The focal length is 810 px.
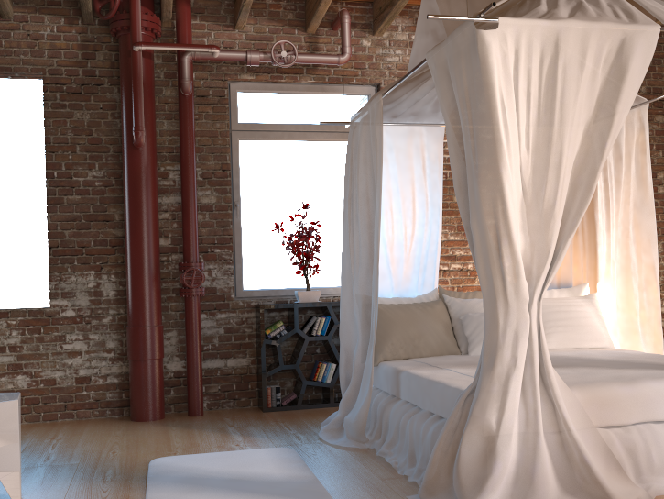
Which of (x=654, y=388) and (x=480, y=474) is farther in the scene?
(x=654, y=388)

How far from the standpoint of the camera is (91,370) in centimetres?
635

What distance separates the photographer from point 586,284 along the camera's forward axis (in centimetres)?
590

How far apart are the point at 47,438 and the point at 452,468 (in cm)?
328

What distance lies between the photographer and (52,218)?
250 inches

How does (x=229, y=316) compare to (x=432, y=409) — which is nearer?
(x=432, y=409)

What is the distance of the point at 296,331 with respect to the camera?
6.41m

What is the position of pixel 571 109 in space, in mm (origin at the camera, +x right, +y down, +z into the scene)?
(1025, -597, 3442)

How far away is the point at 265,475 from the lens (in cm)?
419

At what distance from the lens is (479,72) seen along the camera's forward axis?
11.2 ft

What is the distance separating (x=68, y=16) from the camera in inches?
254

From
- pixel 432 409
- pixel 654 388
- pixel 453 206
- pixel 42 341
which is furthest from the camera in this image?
pixel 453 206

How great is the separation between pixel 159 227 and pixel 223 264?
0.58 meters

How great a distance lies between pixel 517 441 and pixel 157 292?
3.62 meters

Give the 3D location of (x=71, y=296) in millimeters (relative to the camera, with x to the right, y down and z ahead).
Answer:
(-2012, 369, 6351)

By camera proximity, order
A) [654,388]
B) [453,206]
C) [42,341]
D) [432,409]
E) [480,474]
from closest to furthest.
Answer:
[480,474] → [654,388] → [432,409] → [42,341] → [453,206]

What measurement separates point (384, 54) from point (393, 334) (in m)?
2.83

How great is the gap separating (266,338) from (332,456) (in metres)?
1.98

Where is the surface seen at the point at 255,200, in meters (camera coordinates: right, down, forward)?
(-0.63, -0.41, 6.79)

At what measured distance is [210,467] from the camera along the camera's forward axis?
4445 mm

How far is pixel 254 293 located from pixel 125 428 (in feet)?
5.01

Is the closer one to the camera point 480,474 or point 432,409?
point 480,474

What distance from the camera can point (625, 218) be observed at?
17.8 feet
